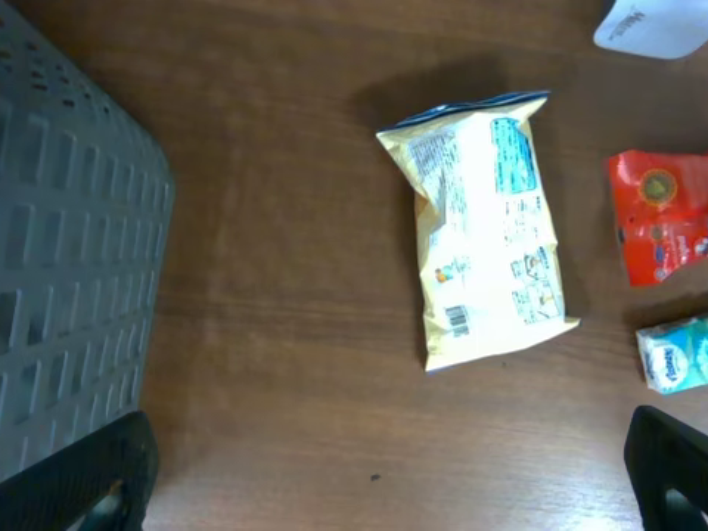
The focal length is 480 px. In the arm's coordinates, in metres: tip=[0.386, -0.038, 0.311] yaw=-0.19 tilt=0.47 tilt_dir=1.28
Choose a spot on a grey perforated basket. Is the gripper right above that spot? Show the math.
Grey perforated basket: at (47, 193)
Where the gripper would land: (376, 311)
Offset right in the image ≈ -0.151 m
Offset up in the image ≈ 0.068 m
Image right, in the arm's axes = (cos(yaw), sin(yaw)) = (cos(-0.19), sin(-0.19)) = (0.982, -0.189)
Image up, in the arm's axes = (-sin(yaw), cos(yaw)) = (0.189, 0.982)
Move = offset right × image right + offset up × image up = -0.151 × (0.982, -0.189) + 0.068 × (0.189, 0.982) = (-0.135, 0.095) m
New position = tip + move = (0.386, -0.038) + (-0.135, 0.095) = (0.251, 0.057) m
Length of the move = √((-0.135)² + 0.095²) = 0.165 m
Lined up (within 0.02 m)? 0.165 ≥ 0.02, so no
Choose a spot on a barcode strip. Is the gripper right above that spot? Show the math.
Barcode strip: at (457, 316)
Where the gripper would land: (376, 311)
Offset right in the image ≈ 0.065 m
Offset up in the image ≈ -0.001 m
Image right, in the arm's axes = (cos(yaw), sin(yaw)) = (cos(-0.19), sin(-0.19)) = (0.982, -0.189)
Image up, in the arm's axes = (-sin(yaw), cos(yaw)) = (0.189, 0.982)
Move = offset right × image right + offset up × image up = 0.065 × (0.982, -0.189) + (-0.001) × (0.189, 0.982) = (0.064, -0.013) m
New position = tip + move = (0.386, -0.038) + (0.064, -0.013) = (0.450, -0.051) m
Length of the move = √(0.064² + (-0.013)²) = 0.065 m
Lined up (within 0.02 m)? 0.065 ≥ 0.02, so no
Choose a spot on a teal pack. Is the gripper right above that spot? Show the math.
Teal pack: at (691, 347)
Where the gripper would land: (376, 311)
Offset right in the image ≈ 0.263 m
Offset up in the image ≈ -0.027 m
Image right, in the arm's axes = (cos(yaw), sin(yaw)) = (cos(-0.19), sin(-0.19)) = (0.982, -0.189)
Image up, in the arm's axes = (-sin(yaw), cos(yaw)) = (0.189, 0.982)
Move = offset right × image right + offset up × image up = 0.263 × (0.982, -0.189) + (-0.027) × (0.189, 0.982) = (0.253, -0.076) m
New position = tip + move = (0.386, -0.038) + (0.253, -0.076) = (0.639, -0.114) m
Length of the move = √(0.253² + (-0.076)²) = 0.264 m
Lined up (within 0.02 m)? 0.264 ≥ 0.02, so no
